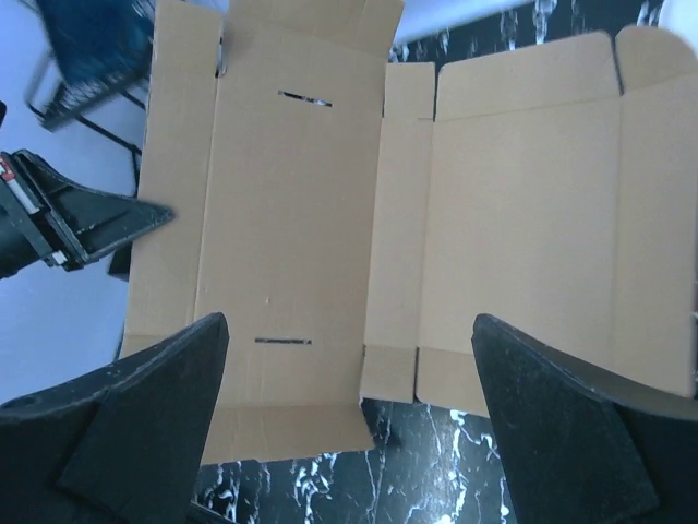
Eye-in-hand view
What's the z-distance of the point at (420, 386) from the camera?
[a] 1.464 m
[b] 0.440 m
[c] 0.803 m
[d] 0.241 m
b

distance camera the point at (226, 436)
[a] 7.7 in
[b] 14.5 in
b

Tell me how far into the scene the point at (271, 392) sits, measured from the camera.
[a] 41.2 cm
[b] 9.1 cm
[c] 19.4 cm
a

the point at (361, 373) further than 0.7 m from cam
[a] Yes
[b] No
b

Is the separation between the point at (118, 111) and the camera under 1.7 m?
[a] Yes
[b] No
a

